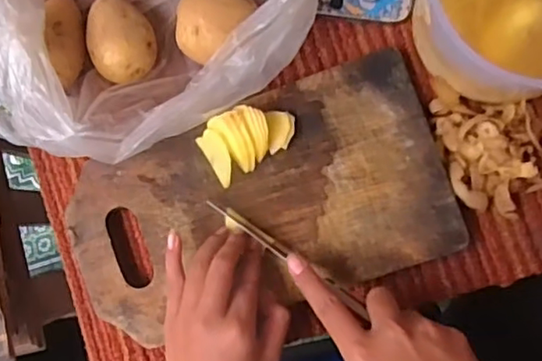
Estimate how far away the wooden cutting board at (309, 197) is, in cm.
44.2
